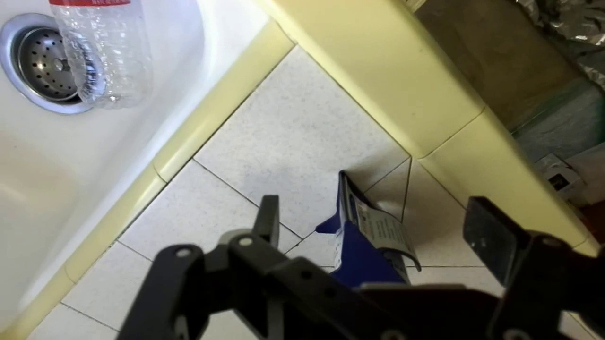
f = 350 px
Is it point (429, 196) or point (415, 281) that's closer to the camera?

point (429, 196)

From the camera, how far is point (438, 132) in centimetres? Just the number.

21.8

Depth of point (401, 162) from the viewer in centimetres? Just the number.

23.7

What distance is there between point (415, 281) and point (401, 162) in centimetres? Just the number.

12.0

